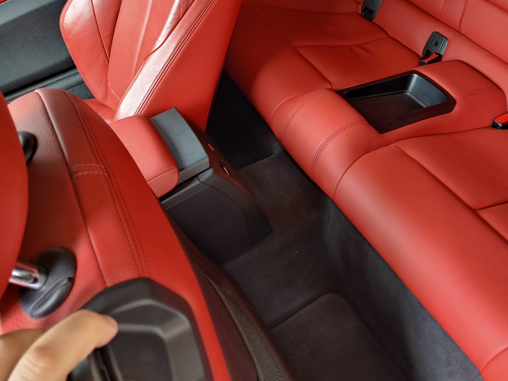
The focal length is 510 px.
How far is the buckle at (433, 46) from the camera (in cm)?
135.8
